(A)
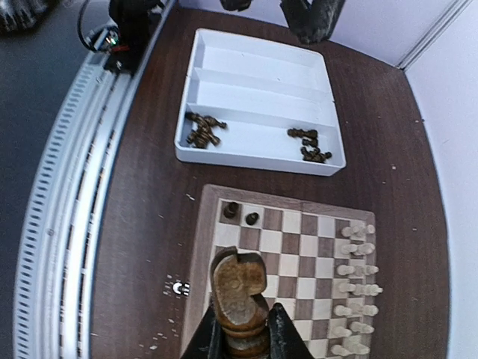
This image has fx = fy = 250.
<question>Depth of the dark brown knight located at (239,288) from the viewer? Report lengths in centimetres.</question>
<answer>About 7.4 centimetres</answer>
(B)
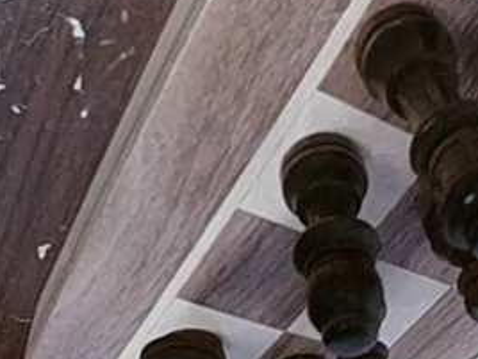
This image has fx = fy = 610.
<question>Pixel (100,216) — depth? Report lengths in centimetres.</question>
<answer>About 12.3 centimetres</answer>
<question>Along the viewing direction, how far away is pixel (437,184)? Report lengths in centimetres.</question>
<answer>About 7.2 centimetres</answer>
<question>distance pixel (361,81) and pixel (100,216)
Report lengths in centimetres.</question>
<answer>About 5.9 centimetres</answer>
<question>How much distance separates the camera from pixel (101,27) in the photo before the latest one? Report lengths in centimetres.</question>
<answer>About 43.4 centimetres</answer>
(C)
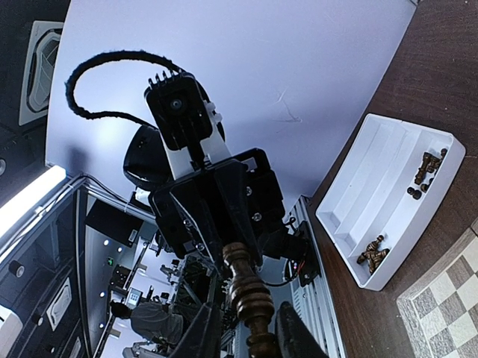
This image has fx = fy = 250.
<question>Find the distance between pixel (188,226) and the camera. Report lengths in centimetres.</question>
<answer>About 18.3 centimetres</answer>
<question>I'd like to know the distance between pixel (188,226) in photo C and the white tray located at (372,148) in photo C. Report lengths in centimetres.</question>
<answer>About 47.9 centimetres</answer>
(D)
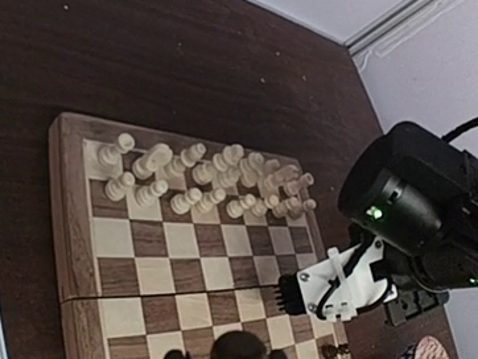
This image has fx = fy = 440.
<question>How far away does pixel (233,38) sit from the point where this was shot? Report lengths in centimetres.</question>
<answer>About 57.7 centimetres</answer>
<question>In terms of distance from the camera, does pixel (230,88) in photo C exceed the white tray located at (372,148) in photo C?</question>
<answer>Yes</answer>
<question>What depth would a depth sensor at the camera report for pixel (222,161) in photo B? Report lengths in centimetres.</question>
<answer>About 11.6 centimetres</answer>
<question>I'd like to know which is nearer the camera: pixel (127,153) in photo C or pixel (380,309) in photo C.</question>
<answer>Pixel (127,153) in photo C</answer>
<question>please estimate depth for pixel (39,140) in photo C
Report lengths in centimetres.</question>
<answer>About 212.5 centimetres</answer>
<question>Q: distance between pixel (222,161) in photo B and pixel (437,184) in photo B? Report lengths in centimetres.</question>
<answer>About 5.2 centimetres</answer>
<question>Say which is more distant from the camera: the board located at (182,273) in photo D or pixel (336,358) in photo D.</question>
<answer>Pixel (336,358) in photo D</answer>
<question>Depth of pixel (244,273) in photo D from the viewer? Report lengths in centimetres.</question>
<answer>About 38.5 centimetres</answer>
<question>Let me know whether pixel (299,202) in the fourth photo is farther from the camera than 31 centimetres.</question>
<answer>Yes</answer>
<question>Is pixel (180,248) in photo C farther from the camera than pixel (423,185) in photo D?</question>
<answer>No</answer>
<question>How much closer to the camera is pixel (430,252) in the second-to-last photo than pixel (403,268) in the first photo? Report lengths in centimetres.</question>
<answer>11.7 centimetres</answer>
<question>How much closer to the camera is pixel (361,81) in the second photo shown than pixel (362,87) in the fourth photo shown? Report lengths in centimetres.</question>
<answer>71.8 centimetres</answer>
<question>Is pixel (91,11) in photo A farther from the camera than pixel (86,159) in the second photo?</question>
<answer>Yes</answer>
